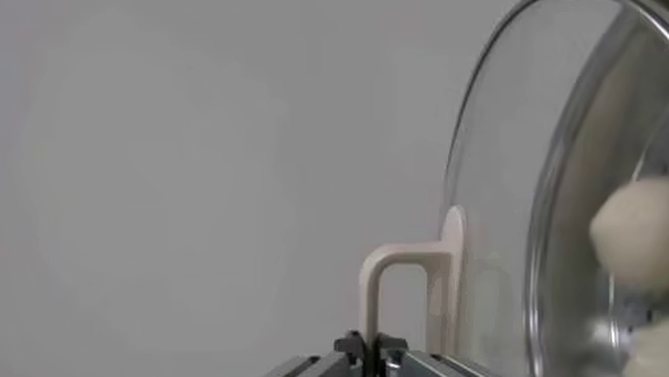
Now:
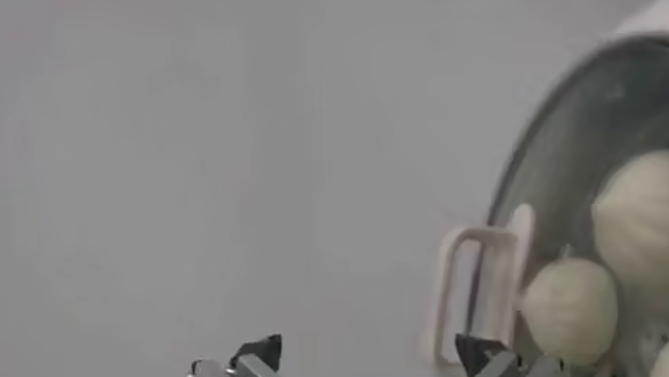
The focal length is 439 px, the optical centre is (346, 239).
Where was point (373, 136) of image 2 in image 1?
[426, 65]
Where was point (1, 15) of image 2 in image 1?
out of view
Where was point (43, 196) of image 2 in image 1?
[93, 134]
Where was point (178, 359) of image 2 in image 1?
[231, 295]
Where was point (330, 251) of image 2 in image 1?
[381, 186]
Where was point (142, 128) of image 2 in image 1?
[189, 62]
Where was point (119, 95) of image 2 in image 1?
[164, 27]
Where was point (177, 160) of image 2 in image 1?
[225, 95]
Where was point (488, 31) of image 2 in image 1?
out of view
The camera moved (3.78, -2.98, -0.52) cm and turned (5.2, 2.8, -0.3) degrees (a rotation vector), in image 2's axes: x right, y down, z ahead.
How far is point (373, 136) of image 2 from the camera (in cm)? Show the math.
In image 1: (426, 65)
Lens distortion: small
Corrected for the turn = (426, 65) rotated by (-5.2, -2.8, 0.3) degrees = (403, 111)
Disparity in x = 403 − 373 = 30 px
Pixels from centre = 403 − 346 = 57 px
Depth = (focal length × move right − pixels from centre × move ahead) ÷ disparity = (439 × 3.78 − 57 × (-0.52)) ÷ 30 = (1659.42 − (-29.64)) ÷ 30 = 1689.06 ÷ 30 = 56.3 cm
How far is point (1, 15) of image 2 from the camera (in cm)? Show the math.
In image 1: out of view, so can't triangulate
Estimated depth ≈ 53.6 cm
